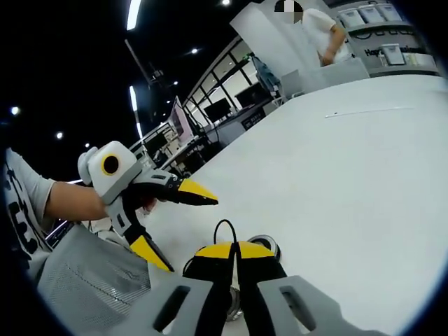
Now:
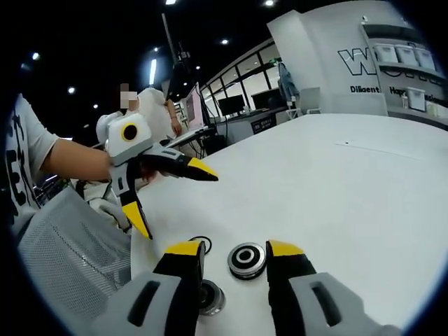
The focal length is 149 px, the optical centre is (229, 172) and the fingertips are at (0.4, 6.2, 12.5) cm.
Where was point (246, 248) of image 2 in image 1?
[256, 242]
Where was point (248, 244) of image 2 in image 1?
[259, 237]
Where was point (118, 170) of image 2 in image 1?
[114, 207]
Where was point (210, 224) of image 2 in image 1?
[220, 228]
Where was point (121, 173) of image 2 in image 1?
[118, 209]
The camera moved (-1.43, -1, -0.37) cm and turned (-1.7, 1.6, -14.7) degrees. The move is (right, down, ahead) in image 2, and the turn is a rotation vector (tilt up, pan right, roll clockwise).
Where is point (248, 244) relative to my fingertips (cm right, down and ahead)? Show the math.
Match in image 1: (259, 237)
Lens distortion: too large to triangulate
Estimated depth ≈ 15.4 cm
Right of the camera ≈ 2.1 cm
Down from the camera ≈ 8.2 cm
From the fingertips = (right, down, depth) − fingertips = (2.1, 8.2, 15.4) − (0.4, 6.2, 12.5) = (1.7, 2.0, 2.9) cm
Is that point where the fingertips would close? no
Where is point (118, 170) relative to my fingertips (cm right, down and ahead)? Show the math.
Match in image 1: (114, 207)
Lens distortion: too large to triangulate
Estimated depth ≈ 17.5 cm
Right of the camera ≈ -16.5 cm
Down from the camera ≈ -0.3 cm
From the fingertips = (right, down, depth) − fingertips = (-16.5, -0.3, 17.5) − (0.4, 6.2, 12.5) = (-16.9, -6.5, 5.0) cm
Is that point where the fingertips would close? no
